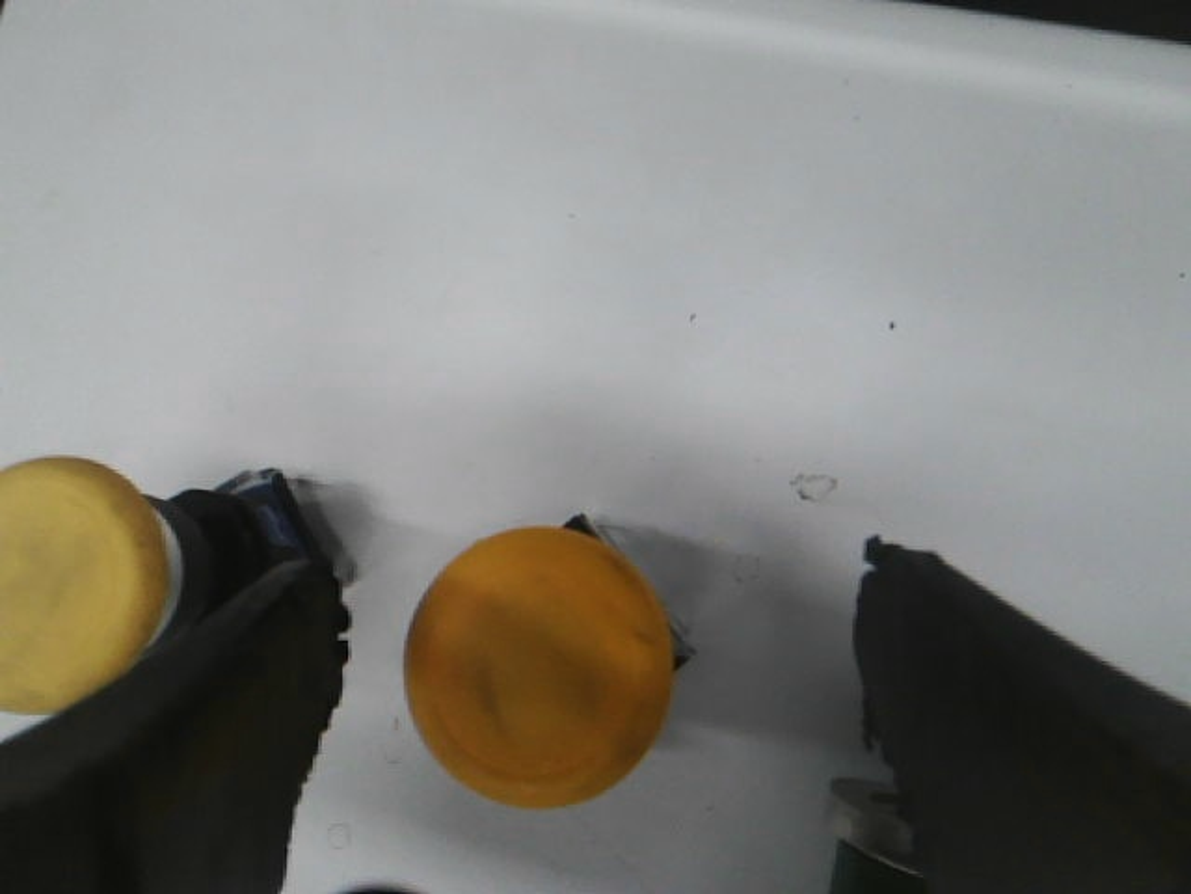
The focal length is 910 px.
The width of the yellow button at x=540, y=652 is four centimetres.
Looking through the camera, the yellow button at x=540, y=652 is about twelve centimetres away.
